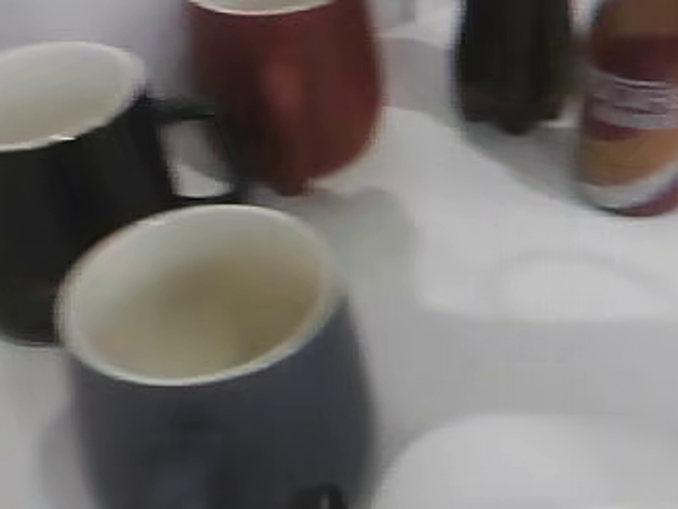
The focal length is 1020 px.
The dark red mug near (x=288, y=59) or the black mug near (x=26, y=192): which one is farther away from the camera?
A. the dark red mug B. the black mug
A
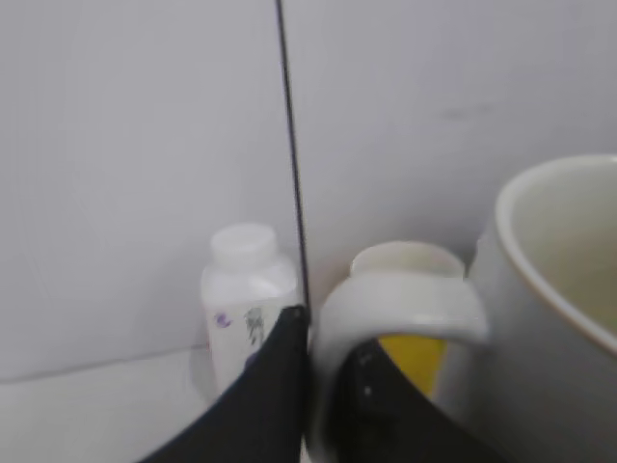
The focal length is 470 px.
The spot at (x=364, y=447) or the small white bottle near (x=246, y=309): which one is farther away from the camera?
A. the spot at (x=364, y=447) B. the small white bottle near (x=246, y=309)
B
